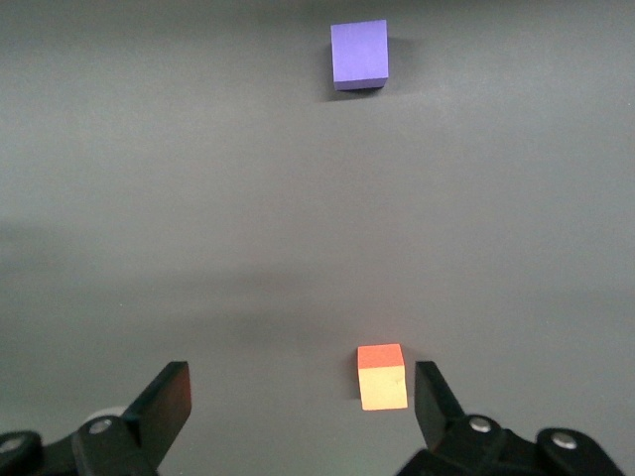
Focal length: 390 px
[request] Estimate the distance between the camera and the purple block near [360, 53]. [centimeters] Use a full sentence.
[reply] The purple block near [360, 53] lies at roughly 42.8 cm from the camera.
[request] What is the distance between the camera and the orange block near [383, 376]? [centimeters] Use a full sentence.
[reply] The orange block near [383, 376] appears at a camera distance of 50.1 cm.
[request] Along the viewing direction, how far away is the point at [98, 98]? [centimeters] Use a full sentence.
[reply] From the viewpoint of this photo, the point at [98, 98] is 51.7 cm away.
[request] Find the distance between the point at [100, 240] and the camera. [centimeters] Use a full sentence.
[reply] The camera is separated from the point at [100, 240] by 56.0 cm.
[request] Need depth of the point at [381, 259] from the camera. [centimeters] Use a full sentence.
[reply] Measured from the camera, the point at [381, 259] is 53.0 cm away.
[request] what is distance of the point at [302, 211] to the camera
[centimeters] Use a full sentence.
[reply] From the viewpoint of this photo, the point at [302, 211] is 52.5 cm away.
